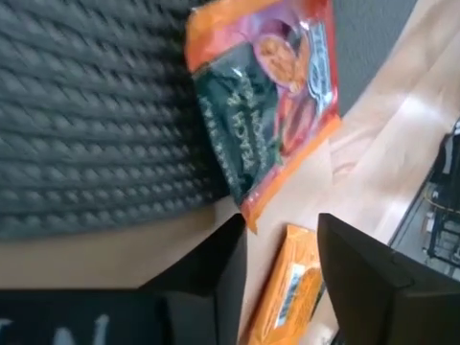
In this gripper-camera shot, is the barcode @ 298,268 positioned within 0.08 m of the fingertips, measured point to point? (yes/no)
yes
is the large orange sachet @ 260,41 farther than 0.046 m from the gripper fingertips, measured straight-line? (yes/no)
yes
